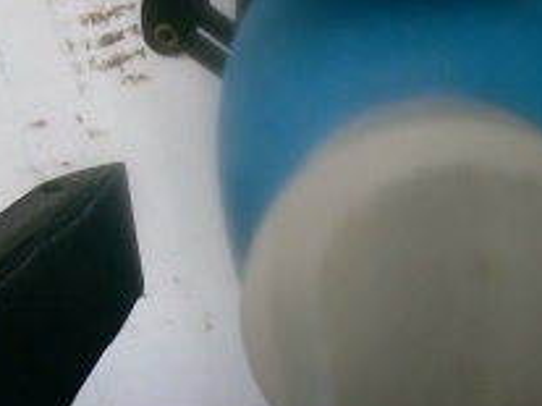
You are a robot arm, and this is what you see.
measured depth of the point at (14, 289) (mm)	83
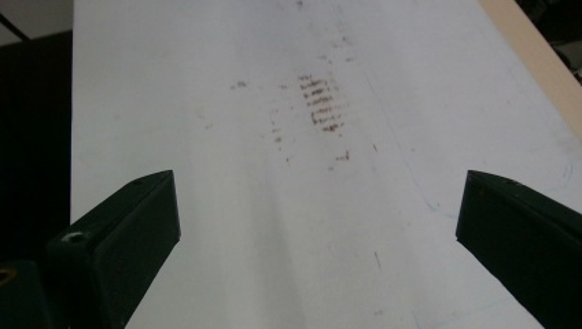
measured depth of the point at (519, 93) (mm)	340
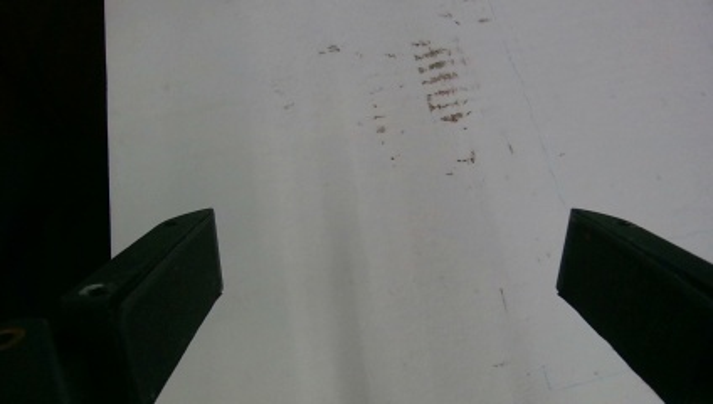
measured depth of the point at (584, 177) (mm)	264
